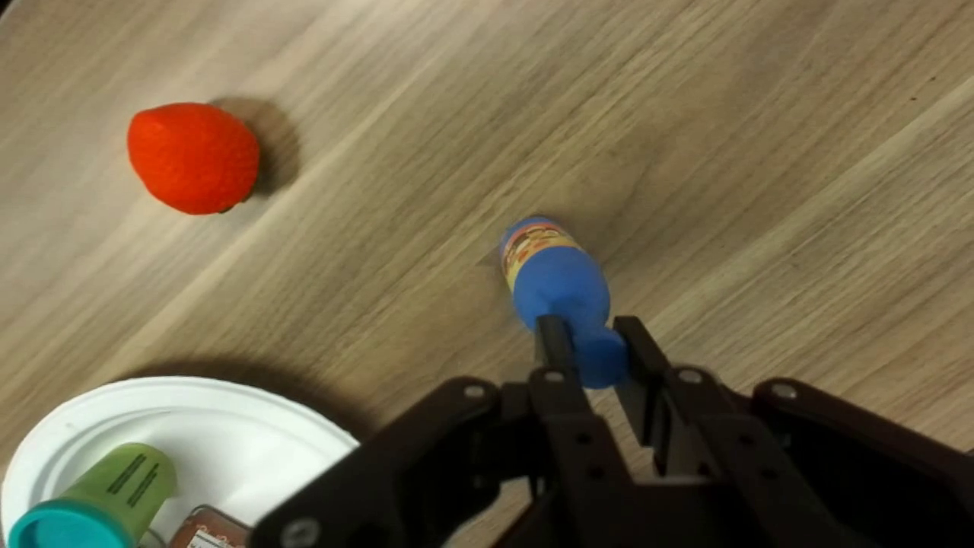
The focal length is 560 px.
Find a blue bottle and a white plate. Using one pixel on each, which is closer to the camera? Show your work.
Blue bottle: pixel (556, 280), depth ≈ 18.7 cm
White plate: pixel (248, 444), depth ≈ 28.8 cm
Comparison: 18.7 < 28.8
Closer: blue bottle
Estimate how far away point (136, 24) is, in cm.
22.5
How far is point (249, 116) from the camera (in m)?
0.236
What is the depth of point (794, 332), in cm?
26.9
